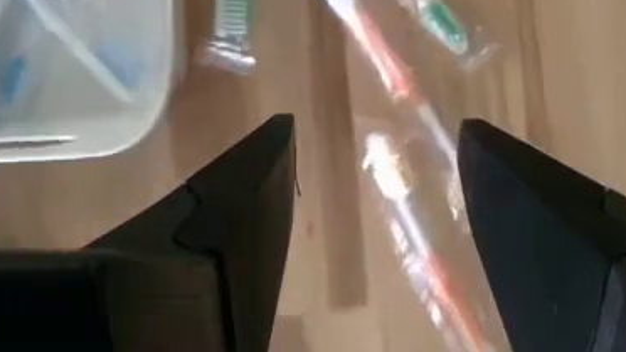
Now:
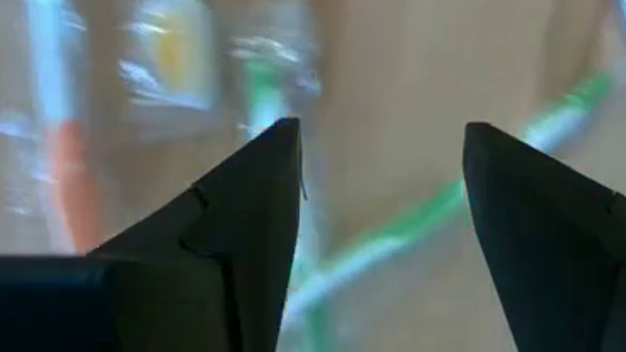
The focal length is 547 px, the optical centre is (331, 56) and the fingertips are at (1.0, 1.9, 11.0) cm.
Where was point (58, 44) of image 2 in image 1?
[410, 215]
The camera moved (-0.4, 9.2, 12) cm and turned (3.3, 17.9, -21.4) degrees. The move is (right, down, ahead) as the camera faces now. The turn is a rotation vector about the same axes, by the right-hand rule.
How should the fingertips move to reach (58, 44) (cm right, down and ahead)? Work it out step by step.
Same point in image 1: (410, 215)
Lens distortion: small
With the camera's turn undone = (410, 215) rotated by (-3.3, -17.9, 21.4) degrees = (169, 239)
Shift in y = 239 - 44 = 195 px
Pixels from centre = 239 - 56 = 183 px
Depth = (focal length · move down - pixels from centre · move ahead) / shift = (547 · 9.2 - 183 · 12) / 195 = (5032.4 - 2196) / 195 = 2836.4 / 195 = 14.5 cm
Right of the camera = (x - centre x) · depth / focal length = (58 - 331) · 14.5 / 547 = -7.2 cm
Down from the camera = (y - centre y) · depth / focal length = (44 - 56) · 14.5 / 547 = -0.3 cm
Offset = (right, down, depth) - fingertips = (-7.2, -0.3, 14.5) - (1.0, 1.9, 11.0) = (-8.2, -2.2, 3.5) cm
Is that point where the fingertips would close? no
